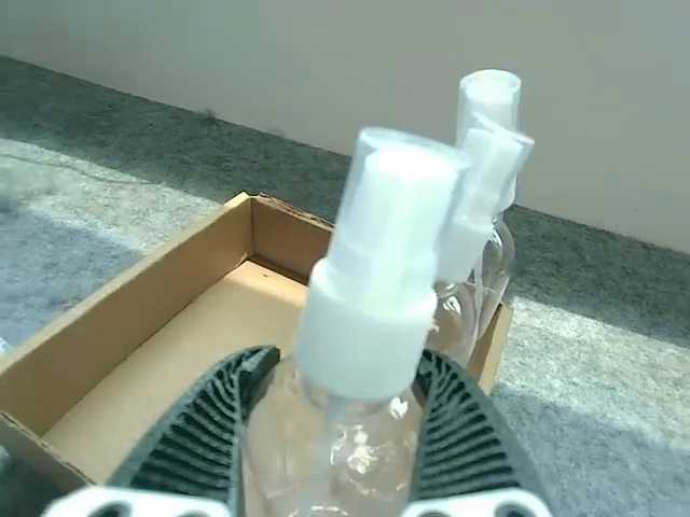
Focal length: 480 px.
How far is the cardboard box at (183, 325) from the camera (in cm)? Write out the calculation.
Real size ≈ 16.1 cm
Edge pixels: (10, 451), (325, 223)
Size in the image = √((325 − 10)² + (451 − 223)²) = 389 px
Distance from the camera = focal length × real size ÷ size in the image = 480 × 16.1 ÷ 389 = 19.9 cm
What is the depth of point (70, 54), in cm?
42.5
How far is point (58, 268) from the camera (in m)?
0.258
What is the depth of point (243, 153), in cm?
37.9
